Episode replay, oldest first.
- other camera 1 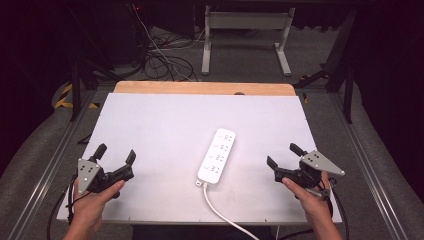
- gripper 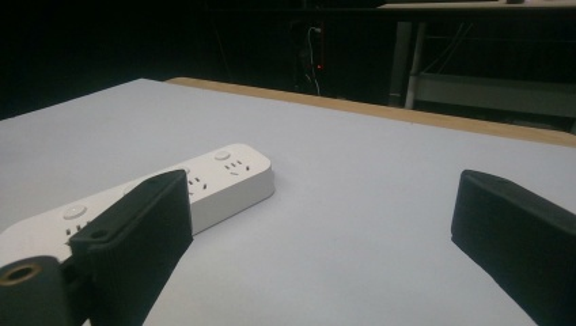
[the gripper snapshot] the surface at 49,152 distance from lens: 38.4 centimetres.
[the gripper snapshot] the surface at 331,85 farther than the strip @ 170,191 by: 204.1 centimetres.
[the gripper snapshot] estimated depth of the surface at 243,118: 45.4 centimetres.
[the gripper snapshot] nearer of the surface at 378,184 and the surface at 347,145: The surface at 378,184.
